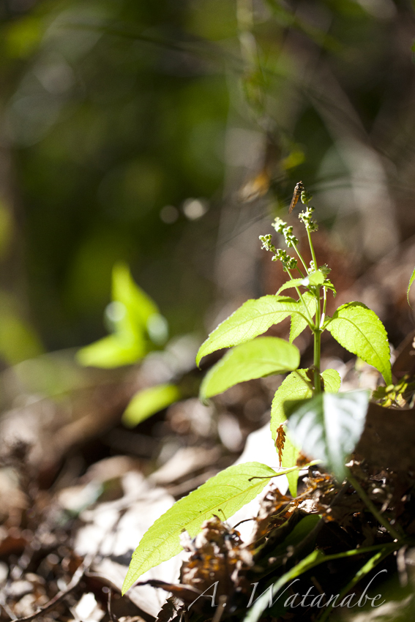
Query: How wide is the green stem at (x=373, y=508), so I know how far to open the claw? Give it in cm.
Result: Close to 0.3 centimetres.
Query: The young plant sprout at (x=296, y=396), length end to end? Give it in cm.
Result: 25.0 centimetres, roughly.
Query: The sunlit leaf at (x=195, y=514), length end to end? Give it in cm.
Result: Around 11.0 centimetres, longest side.
Query: Does the young plant sprout at (x=296, y=396) measure less than 31 centimetres from side to side? (yes/no)
Result: yes
